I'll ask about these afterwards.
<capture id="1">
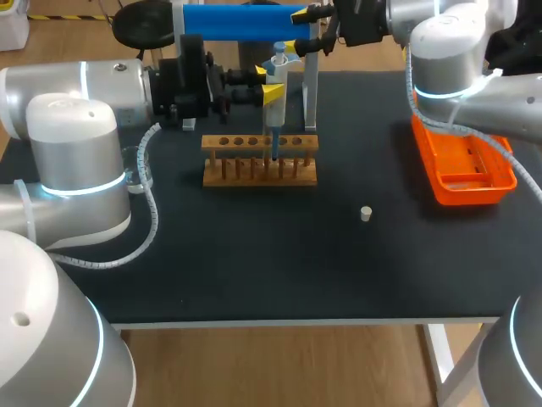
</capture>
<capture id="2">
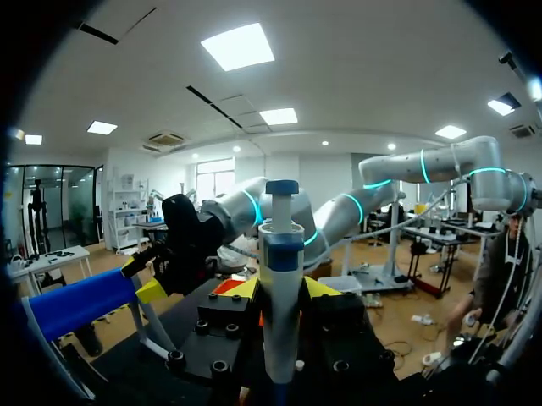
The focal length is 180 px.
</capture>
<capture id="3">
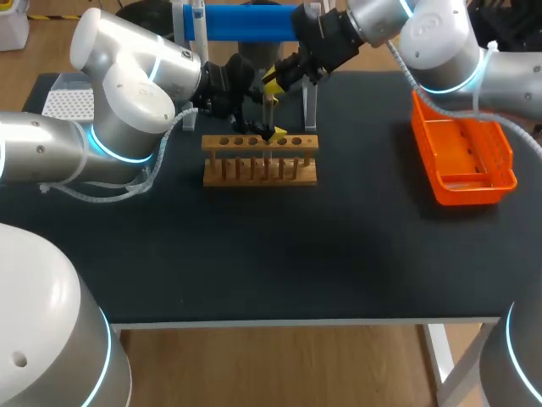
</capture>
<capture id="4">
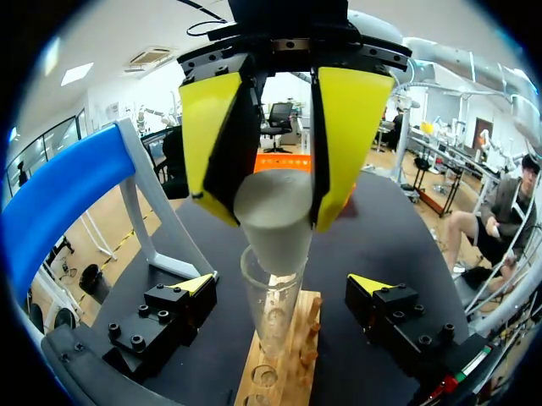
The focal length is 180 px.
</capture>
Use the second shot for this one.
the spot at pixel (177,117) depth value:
247 cm.
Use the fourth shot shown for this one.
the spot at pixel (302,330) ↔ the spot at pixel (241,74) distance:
26 cm.
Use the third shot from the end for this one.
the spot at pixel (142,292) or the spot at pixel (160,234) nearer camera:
The spot at pixel (142,292).
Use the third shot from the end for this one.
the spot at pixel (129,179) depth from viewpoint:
327 cm.
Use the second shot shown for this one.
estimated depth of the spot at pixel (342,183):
508 cm.
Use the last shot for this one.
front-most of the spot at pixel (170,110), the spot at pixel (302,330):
The spot at pixel (302,330).
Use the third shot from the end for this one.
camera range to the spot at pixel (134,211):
355 cm.
